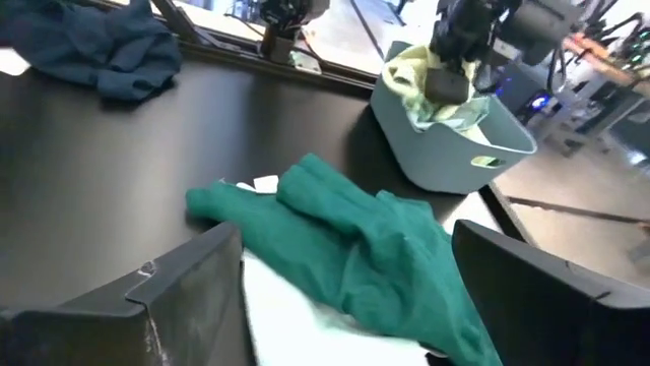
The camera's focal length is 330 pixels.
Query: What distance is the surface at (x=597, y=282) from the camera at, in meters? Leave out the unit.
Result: 0.07
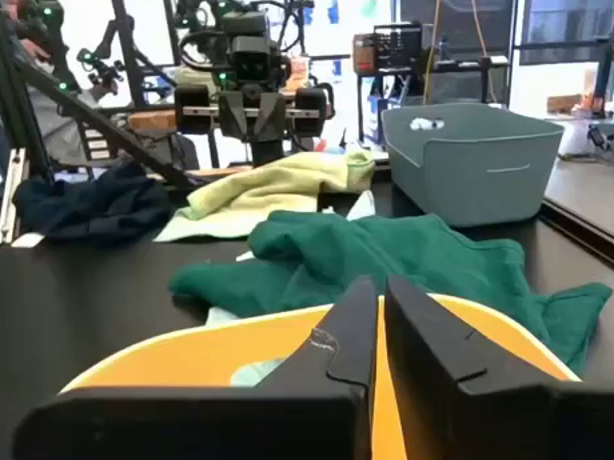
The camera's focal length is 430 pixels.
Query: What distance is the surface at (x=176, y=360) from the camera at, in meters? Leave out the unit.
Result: 0.20
